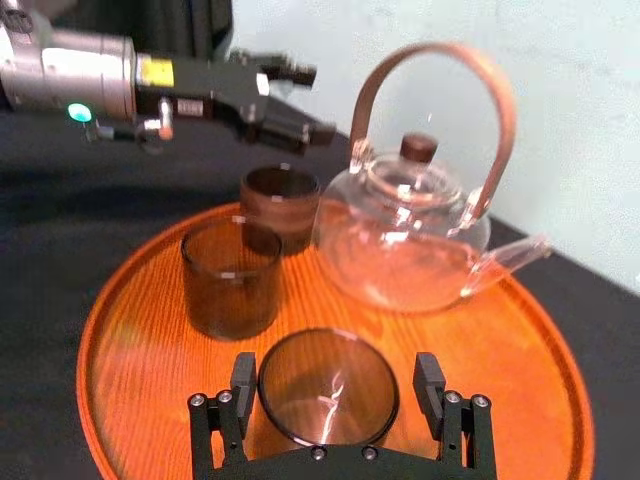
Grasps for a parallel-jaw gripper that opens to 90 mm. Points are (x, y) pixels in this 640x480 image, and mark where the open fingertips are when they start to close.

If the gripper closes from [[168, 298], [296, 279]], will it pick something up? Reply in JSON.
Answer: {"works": true}

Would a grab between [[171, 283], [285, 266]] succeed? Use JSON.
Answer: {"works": true}

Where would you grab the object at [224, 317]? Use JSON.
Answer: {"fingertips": [[167, 279], [295, 276]]}

